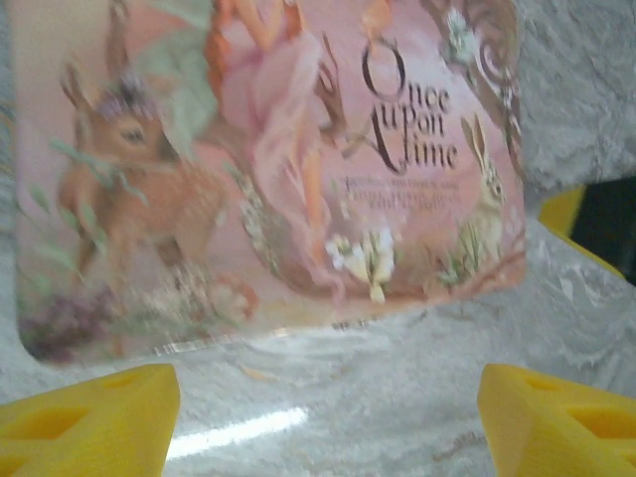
depth from camera for the spot at (152, 211)
Report lengths in cm.
11.9 centimeters
depth check: the spot at (556, 23) beyond the spot at (358, 326)?
yes
For the spot at (415, 29) and the spot at (132, 233), which is farther from the camera?
the spot at (415, 29)
How far would I have to move to get from the spot at (358, 326) to the spot at (310, 163) in a straight line? Report lengths in cm.
15.1 centimeters
What depth does the camera see the spot at (310, 163) at? Report lengths in cm.
15.2 centimeters
